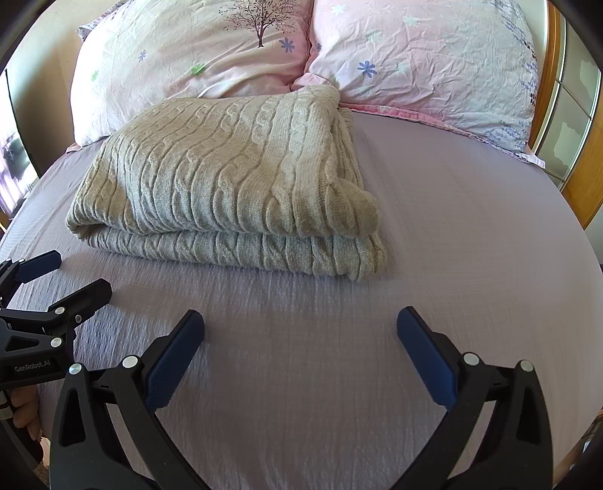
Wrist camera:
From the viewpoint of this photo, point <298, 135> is 12.2 centimetres away.
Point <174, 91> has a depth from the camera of 25.3 centimetres.
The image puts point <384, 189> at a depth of 17.7 centimetres.
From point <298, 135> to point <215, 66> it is 25.1 centimetres.
